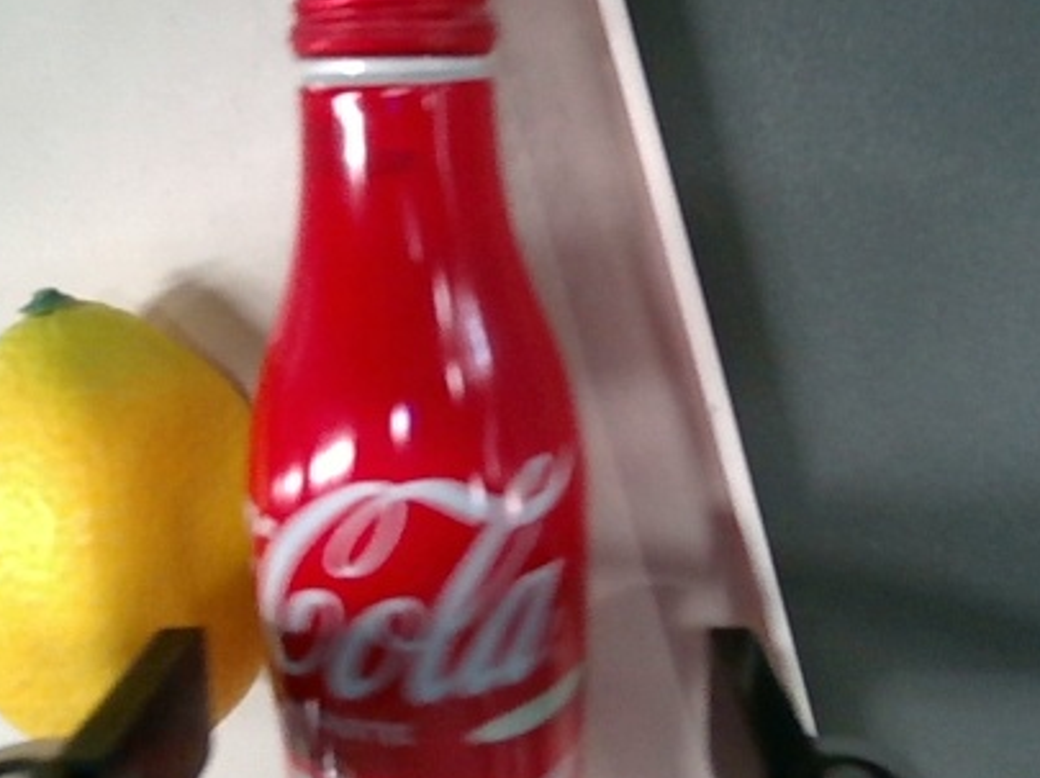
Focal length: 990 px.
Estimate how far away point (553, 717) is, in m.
0.142
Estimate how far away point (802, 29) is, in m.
0.152
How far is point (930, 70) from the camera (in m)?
0.148
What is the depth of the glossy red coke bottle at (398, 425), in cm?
13.8
